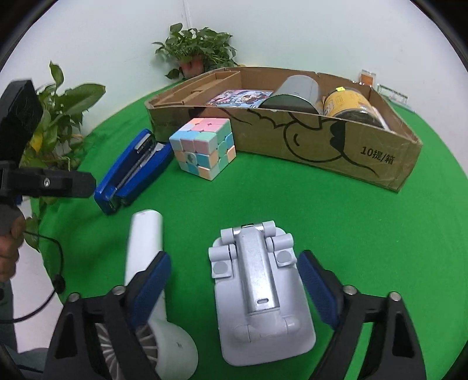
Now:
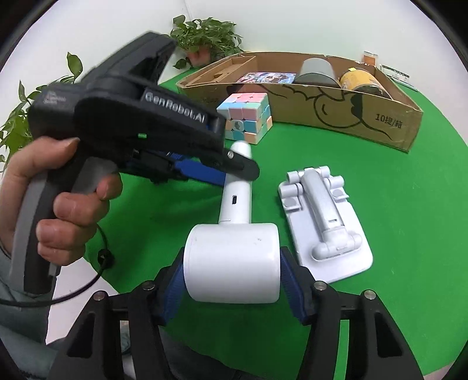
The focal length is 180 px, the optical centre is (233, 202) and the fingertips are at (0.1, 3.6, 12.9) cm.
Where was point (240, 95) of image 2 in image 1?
[200, 120]
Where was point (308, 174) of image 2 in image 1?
[243, 236]
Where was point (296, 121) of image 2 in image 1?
[263, 152]
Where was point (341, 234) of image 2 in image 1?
[270, 319]
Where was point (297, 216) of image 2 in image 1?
[225, 286]
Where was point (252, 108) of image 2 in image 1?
[203, 140]
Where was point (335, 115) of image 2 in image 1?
[310, 146]
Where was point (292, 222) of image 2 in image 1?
[217, 293]
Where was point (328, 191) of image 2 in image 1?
[268, 258]
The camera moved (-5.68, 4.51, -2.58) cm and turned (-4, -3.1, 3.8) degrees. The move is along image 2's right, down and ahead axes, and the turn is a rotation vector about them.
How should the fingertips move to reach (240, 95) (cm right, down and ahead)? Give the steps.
In image 1: (200, 120)
Lens distortion: too large to triangulate
Depth by eye ≈ 26.7 cm
Right of the camera ≈ 1.1 cm
Down from the camera ≈ -18.3 cm
Offset = (right, down, depth) - fingertips = (1.1, -18.3, 26.7) - (0.1, 3.6, 12.9) = (1.0, -21.9, 13.8) cm
Between the fingers? no
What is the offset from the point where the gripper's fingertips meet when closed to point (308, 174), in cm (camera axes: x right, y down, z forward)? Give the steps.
In image 1: (243, 236)
Lens distortion: too large to triangulate
Depth by eye ≈ 17.8 cm
Right of the camera ≈ 7.9 cm
Down from the camera ≈ -2.9 cm
Offset = (right, down, depth) - fingertips = (7.9, -2.9, 17.8) - (0.1, 3.6, 12.9) = (7.8, -6.5, 4.9) cm
Between the fingers? no
